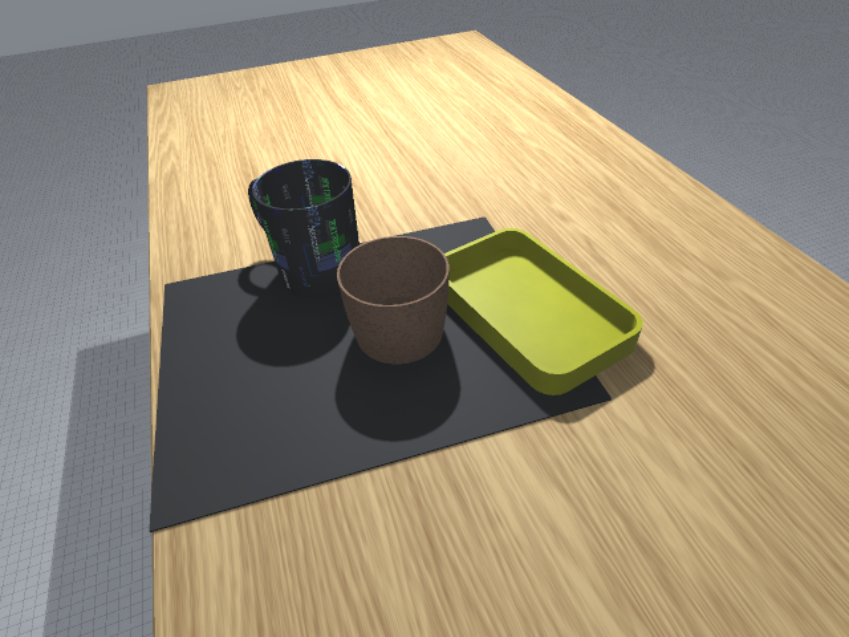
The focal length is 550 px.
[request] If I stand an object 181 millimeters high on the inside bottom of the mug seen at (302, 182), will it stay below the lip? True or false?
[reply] false
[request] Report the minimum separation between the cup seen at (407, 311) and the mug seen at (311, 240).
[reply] 35 millimeters
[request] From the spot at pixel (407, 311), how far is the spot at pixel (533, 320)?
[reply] 136 millimeters
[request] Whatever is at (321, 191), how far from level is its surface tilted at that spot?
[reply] 89°
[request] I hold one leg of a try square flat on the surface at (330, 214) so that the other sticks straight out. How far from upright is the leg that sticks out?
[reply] 89°
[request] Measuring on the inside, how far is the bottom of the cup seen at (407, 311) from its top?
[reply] 65 millimeters
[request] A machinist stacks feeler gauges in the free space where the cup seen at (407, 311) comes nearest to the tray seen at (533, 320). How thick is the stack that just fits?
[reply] 13 millimeters
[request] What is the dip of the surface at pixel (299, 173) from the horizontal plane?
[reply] 89°
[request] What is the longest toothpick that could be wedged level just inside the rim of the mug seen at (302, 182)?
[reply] 85 millimeters
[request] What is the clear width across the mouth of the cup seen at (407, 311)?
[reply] 88 millimeters
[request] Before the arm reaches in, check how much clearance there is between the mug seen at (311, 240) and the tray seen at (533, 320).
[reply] 76 millimeters
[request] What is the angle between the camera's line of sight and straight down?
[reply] 46°
